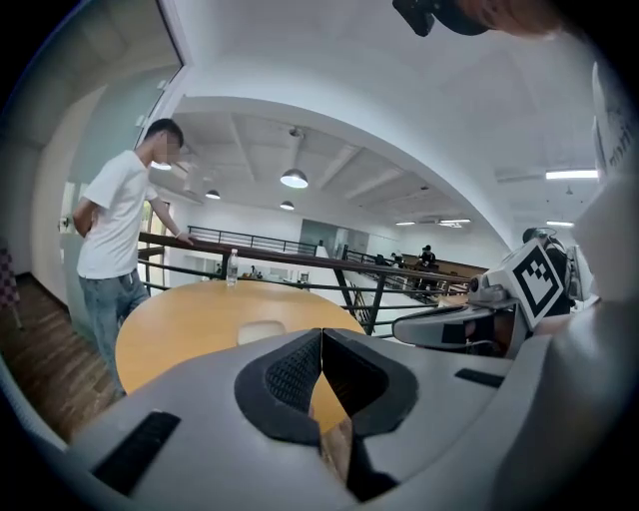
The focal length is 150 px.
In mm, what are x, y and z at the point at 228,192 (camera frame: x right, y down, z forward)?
(-3732, -2566, 5288)

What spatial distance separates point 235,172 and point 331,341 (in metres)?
6.538

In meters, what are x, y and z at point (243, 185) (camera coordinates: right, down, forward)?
(-3.132, -2.853, 5.400)

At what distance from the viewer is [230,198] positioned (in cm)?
538.4

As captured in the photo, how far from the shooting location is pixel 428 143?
135.4cm

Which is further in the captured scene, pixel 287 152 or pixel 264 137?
pixel 287 152

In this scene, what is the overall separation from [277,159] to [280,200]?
197.3 centimetres

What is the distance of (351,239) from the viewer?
7.067 m

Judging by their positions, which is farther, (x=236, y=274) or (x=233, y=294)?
(x=236, y=274)

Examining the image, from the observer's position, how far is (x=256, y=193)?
18.447 feet

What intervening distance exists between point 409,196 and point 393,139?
4.255 meters

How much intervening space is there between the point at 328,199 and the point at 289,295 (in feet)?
20.269

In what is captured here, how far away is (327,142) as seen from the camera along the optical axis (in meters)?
3.141

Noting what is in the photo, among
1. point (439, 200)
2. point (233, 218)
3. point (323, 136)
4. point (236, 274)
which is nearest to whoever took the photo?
point (236, 274)

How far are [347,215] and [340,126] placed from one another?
5.827 meters

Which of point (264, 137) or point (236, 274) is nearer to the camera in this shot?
point (236, 274)

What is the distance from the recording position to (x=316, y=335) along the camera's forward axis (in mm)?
94

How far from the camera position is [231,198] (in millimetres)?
5398

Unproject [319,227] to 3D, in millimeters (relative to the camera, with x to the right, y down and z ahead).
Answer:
(-66, -1281, 6717)

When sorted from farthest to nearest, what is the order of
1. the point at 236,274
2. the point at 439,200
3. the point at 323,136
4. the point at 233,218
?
the point at 233,218 → the point at 439,200 → the point at 323,136 → the point at 236,274

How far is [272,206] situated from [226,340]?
6.246 meters

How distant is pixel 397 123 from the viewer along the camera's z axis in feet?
3.941

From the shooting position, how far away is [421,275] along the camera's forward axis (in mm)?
1485
